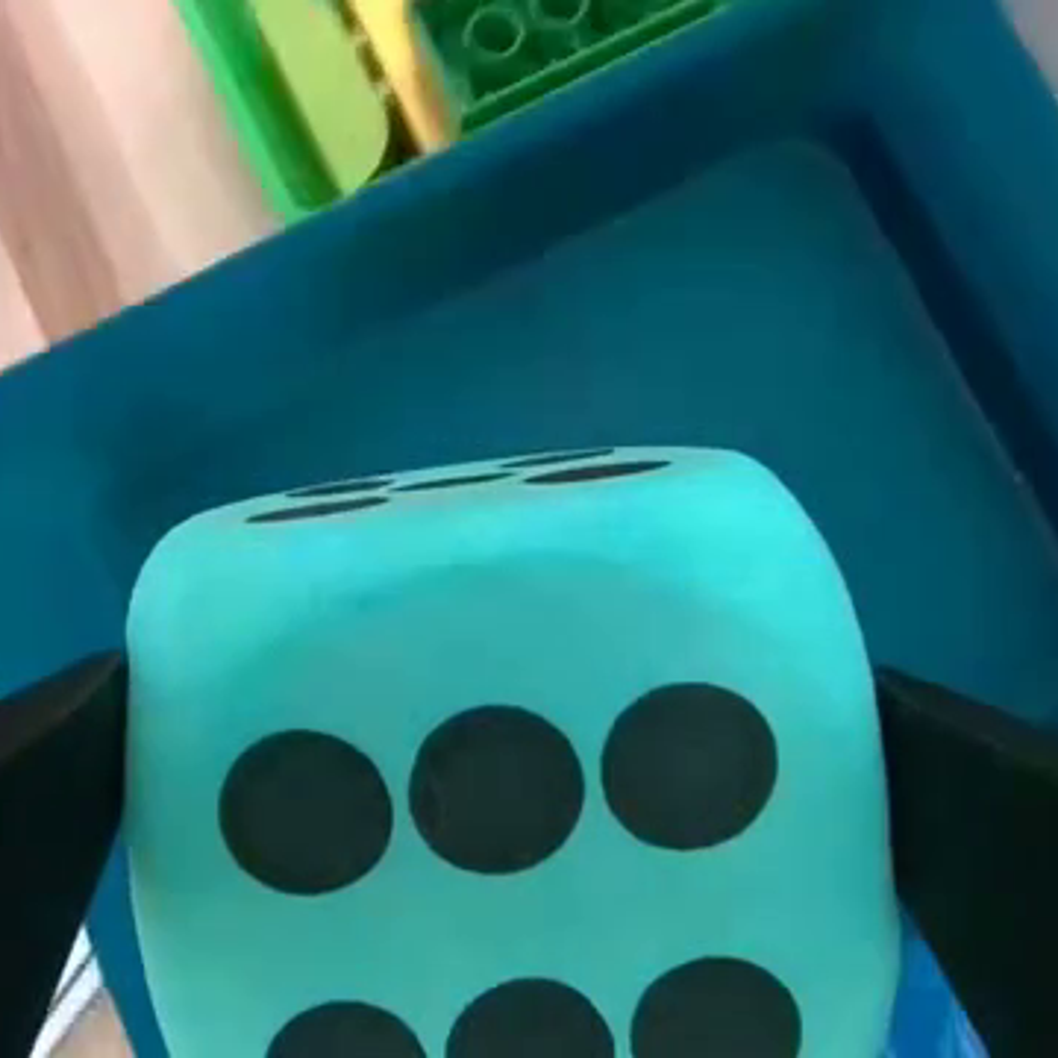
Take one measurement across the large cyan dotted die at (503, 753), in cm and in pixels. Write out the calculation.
Real size ≈ 7.2 cm
Endpoints: (130, 753), (880, 753)
Apparent size = 880 − 130 = 750 px
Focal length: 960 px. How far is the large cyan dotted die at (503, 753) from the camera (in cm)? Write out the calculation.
Depth = focal length × real size ÷ apparent size = 960 × 7.2 ÷ 750 = 9.2 cm
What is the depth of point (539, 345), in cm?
26.4
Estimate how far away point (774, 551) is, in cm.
9.1
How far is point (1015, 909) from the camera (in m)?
0.080
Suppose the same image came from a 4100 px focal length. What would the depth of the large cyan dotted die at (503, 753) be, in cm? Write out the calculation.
Depth = focal length × real size ÷ apparent size = 4100 × 7.2 ÷ 750 = 39.4 cm
